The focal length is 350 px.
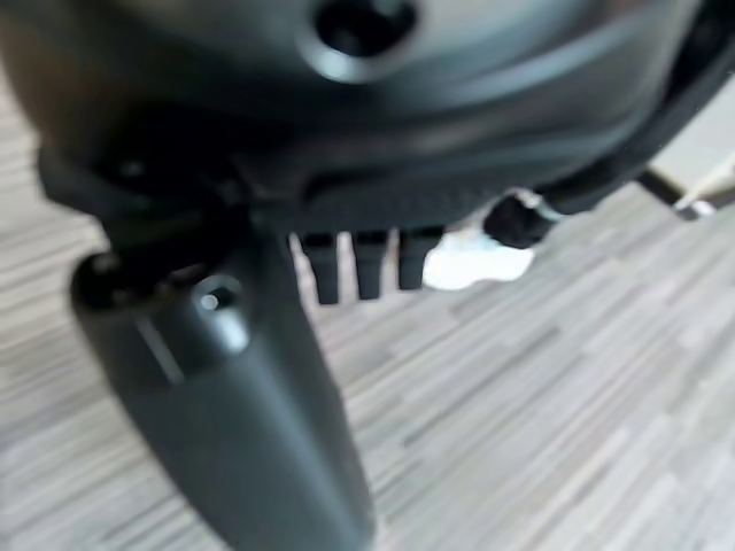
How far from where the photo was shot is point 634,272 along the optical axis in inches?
32.31

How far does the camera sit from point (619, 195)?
0.925m

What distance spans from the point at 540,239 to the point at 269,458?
739mm

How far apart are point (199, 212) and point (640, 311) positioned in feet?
3.147

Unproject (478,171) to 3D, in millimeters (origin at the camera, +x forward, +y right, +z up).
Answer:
(61, 20, 20)

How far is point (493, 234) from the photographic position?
70.1cm

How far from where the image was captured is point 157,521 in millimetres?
471

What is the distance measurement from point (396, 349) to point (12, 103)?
1.046m

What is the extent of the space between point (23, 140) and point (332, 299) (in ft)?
3.278

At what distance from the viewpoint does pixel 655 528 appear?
557mm

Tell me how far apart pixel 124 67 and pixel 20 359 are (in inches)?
28.39

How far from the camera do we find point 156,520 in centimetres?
47.1

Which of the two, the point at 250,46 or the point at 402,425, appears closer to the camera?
the point at 250,46

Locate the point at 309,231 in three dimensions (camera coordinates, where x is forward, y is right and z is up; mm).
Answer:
(75, -12, 12)

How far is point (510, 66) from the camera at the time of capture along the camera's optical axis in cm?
4.8

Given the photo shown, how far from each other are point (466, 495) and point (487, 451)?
76 millimetres

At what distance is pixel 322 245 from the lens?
114mm

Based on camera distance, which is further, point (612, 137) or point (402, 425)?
point (402, 425)

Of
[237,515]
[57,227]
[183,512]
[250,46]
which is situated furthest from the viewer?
[57,227]

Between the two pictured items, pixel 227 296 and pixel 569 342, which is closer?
pixel 227 296

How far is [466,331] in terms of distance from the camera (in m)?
0.682

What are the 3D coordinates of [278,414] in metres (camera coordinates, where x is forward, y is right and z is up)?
(0.067, -0.017, -0.025)

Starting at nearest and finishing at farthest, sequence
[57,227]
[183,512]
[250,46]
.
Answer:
[250,46] < [183,512] < [57,227]
